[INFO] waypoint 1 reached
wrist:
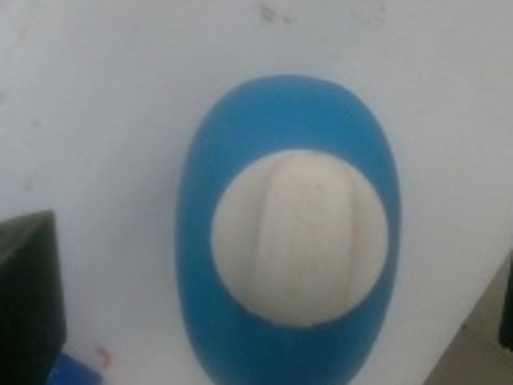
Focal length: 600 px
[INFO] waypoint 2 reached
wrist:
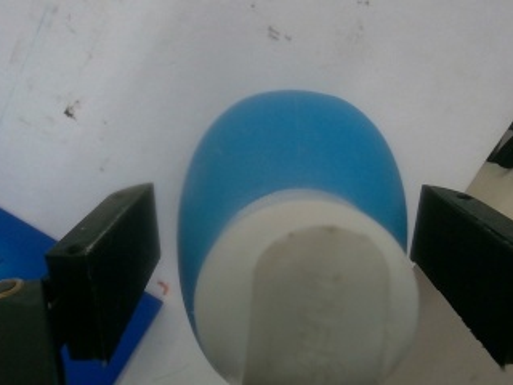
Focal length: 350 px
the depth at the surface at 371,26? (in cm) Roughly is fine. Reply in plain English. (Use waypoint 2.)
I'd say 22 centimetres.
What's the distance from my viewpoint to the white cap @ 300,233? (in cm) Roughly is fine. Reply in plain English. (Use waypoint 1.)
Maybe 10 centimetres.
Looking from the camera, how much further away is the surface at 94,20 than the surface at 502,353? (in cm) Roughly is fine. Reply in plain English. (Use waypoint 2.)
That's about 15 centimetres.
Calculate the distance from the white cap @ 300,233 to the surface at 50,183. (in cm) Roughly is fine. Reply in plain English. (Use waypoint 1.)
Just about 22 centimetres.
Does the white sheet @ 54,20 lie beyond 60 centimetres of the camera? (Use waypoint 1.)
no
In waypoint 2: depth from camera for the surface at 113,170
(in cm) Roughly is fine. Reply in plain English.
24 centimetres or so.
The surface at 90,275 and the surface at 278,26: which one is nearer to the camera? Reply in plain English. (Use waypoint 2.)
The surface at 90,275, by the look of it.
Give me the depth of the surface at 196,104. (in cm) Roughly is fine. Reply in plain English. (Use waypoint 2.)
Roughly 23 centimetres from the viewpoint.
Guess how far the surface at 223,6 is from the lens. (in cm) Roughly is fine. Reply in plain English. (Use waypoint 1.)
The camera is 29 centimetres from the surface at 223,6.
